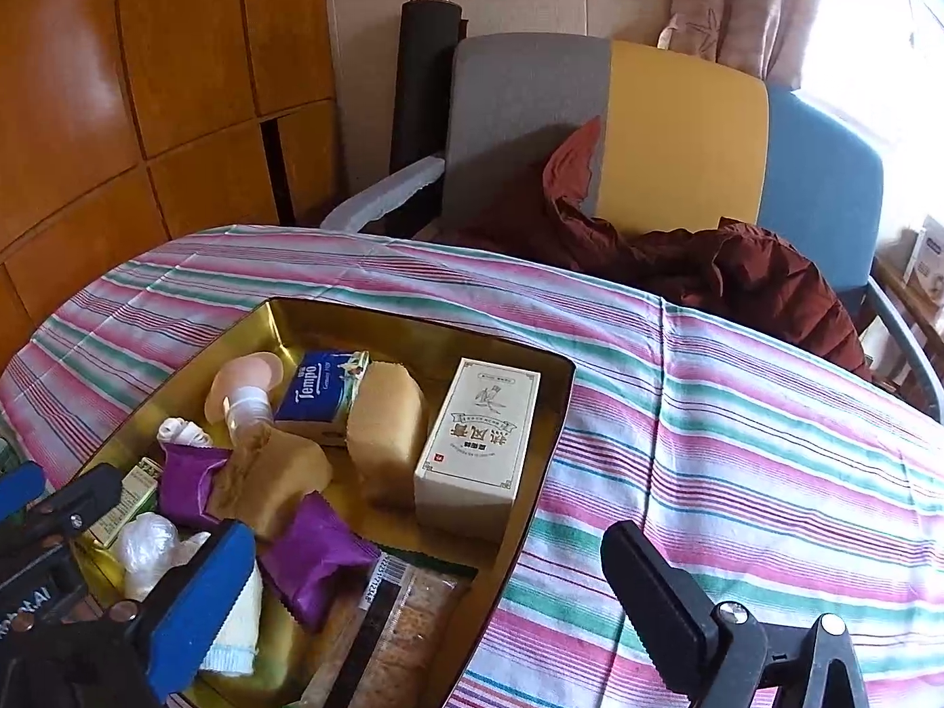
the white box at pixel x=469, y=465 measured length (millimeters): 105
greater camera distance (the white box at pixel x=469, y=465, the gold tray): gold tray
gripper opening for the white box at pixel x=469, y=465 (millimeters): 50
